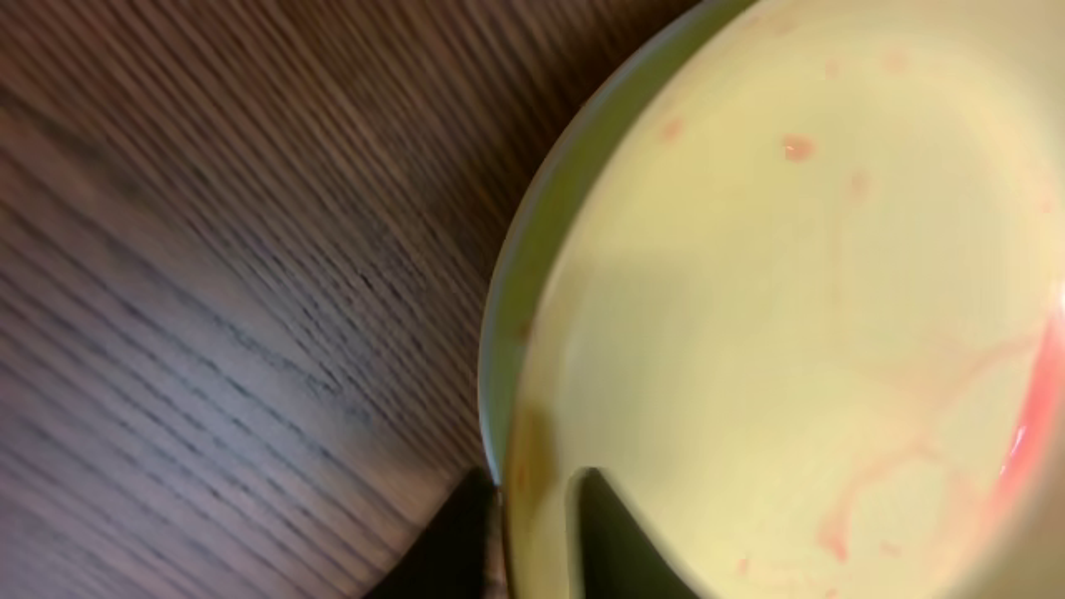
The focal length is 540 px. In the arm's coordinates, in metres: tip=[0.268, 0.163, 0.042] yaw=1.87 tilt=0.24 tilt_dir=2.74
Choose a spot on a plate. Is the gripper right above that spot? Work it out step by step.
Plate: pixel (799, 300)
Where the gripper would land: (503, 374)
Gap right in the image: about 0.075 m
Gap up in the image: about 0.021 m
Image right, in the arm's axes = (cos(yaw), sin(yaw)) = (cos(1.87), sin(1.87)) = (-0.295, 0.956)
Image up, in the arm's axes = (-sin(yaw), cos(yaw)) = (-0.956, -0.295)
Move = gap right * image right + gap up * image up = 0.075 * (-0.295, 0.956) + 0.021 * (-0.956, -0.295) = (-0.042, 0.066) m
New position = tip + move = (0.268, 0.163) + (-0.042, 0.066) = (0.226, 0.229) m
Distance to move = sqrt((-0.042)^2 + 0.066^2) = 0.078 m
Lined up (within 0.02 m)? 0.078 >= 0.02, so no
